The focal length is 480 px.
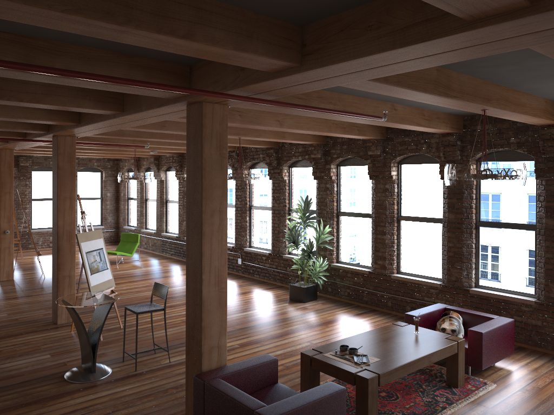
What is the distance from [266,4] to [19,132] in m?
7.50

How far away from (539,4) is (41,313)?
8.81 m

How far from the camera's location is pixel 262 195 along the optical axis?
38.3ft

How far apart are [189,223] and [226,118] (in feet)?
3.52

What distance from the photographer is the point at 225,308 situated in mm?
4601

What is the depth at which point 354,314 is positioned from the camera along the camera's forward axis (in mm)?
8465

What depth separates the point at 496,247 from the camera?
732cm

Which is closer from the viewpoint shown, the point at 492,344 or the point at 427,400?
the point at 427,400

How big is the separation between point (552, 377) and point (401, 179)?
154 inches

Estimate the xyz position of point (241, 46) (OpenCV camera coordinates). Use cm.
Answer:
(-22, -84, 289)

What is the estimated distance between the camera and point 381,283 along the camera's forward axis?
8.75m

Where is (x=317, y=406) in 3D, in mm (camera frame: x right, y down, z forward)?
(323, 1775, 3839)

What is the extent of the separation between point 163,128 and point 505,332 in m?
5.51

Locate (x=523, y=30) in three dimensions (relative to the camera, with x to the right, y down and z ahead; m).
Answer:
(1.19, -0.75, 2.32)

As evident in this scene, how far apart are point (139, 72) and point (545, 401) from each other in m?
5.30

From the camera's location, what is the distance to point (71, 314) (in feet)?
18.9

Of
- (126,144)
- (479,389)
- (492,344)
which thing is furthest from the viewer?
(126,144)

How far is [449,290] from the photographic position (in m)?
7.72

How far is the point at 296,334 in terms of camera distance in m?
7.37

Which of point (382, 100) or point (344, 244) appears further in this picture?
point (344, 244)

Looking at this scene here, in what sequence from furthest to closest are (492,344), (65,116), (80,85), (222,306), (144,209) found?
(144,209), (65,116), (492,344), (222,306), (80,85)

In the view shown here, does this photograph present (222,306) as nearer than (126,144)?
Yes

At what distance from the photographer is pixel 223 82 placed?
12.9 feet
